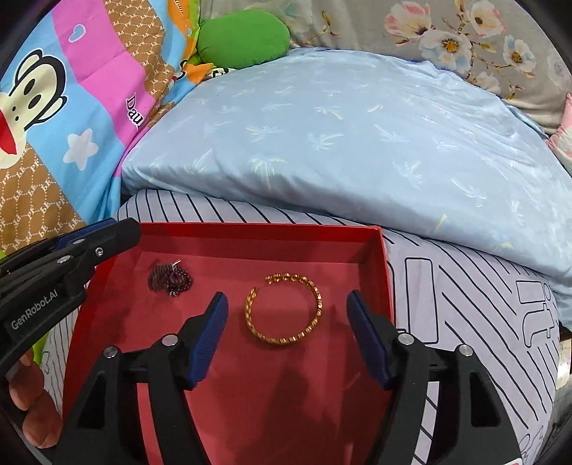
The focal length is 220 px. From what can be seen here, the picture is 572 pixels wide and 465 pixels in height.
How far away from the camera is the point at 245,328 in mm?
159

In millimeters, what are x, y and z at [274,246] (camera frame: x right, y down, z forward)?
(-10, 5, 172)

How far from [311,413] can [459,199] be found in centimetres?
23.3

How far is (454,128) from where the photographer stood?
0.835ft

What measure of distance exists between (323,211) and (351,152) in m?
0.075

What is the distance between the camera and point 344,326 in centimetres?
15.2

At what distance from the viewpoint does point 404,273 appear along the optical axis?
0.169 metres

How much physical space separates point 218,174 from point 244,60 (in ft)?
2.021

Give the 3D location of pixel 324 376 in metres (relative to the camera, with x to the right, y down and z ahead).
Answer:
(0.026, 0.095, 0.132)

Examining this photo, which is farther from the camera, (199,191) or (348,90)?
(348,90)

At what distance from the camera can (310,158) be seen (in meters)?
0.217

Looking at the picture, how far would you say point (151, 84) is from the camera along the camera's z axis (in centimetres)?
30.2

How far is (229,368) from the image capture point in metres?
0.141

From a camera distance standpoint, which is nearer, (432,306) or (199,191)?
(432,306)

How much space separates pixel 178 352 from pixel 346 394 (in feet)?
0.384

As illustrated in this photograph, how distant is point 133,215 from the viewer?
0.251m

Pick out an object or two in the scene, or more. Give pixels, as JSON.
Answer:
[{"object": "gold bracelet", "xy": [284, 309]}]

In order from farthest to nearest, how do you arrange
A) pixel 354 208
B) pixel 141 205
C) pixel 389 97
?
pixel 389 97 → pixel 141 205 → pixel 354 208
